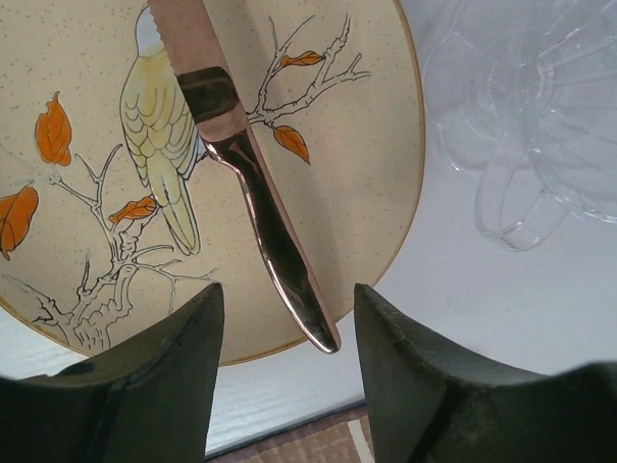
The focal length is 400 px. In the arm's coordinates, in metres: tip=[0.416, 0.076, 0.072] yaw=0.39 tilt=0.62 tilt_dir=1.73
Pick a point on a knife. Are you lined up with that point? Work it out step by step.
Knife: pixel (183, 20)
Where the gripper would land if it went straight down: (279, 273)
Gap right in the image: about -0.032 m
Gap up in the image: about 0.098 m
Image right, in the arm's axes = (cos(yaw), sin(yaw)) = (cos(0.39), sin(0.39)) = (0.925, 0.380)
Image up, in the arm's axes = (-sin(yaw), cos(yaw)) = (-0.380, 0.925)
Move = gap right * image right + gap up * image up = -0.032 * (0.925, 0.380) + 0.098 * (-0.380, 0.925) = (-0.067, 0.078) m
New position = tip + move = (0.416, 0.076) + (-0.067, 0.078) = (0.349, 0.154) m
Distance to move = sqrt((-0.067)^2 + 0.078^2) = 0.103 m
Lined up (within 0.02 m)? 0.103 >= 0.02, so no
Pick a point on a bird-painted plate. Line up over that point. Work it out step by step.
Bird-painted plate: pixel (71, 244)
Where the gripper would land if it went straight down: (279, 273)
Gap right in the image: about -0.091 m
Gap up in the image: about 0.011 m
Image right, in the arm's axes = (cos(yaw), sin(yaw)) = (cos(0.39), sin(0.39)) = (0.925, 0.380)
Image up, in the arm's axes = (-sin(yaw), cos(yaw)) = (-0.380, 0.925)
Move = gap right * image right + gap up * image up = -0.091 * (0.925, 0.380) + 0.011 * (-0.380, 0.925) = (-0.088, -0.024) m
New position = tip + move = (0.416, 0.076) + (-0.088, -0.024) = (0.328, 0.052) m
Distance to move = sqrt((-0.088)^2 + (-0.024)^2) = 0.091 m
Lined up to begin with (within 0.02 m)? 0.091 >= 0.02, so no
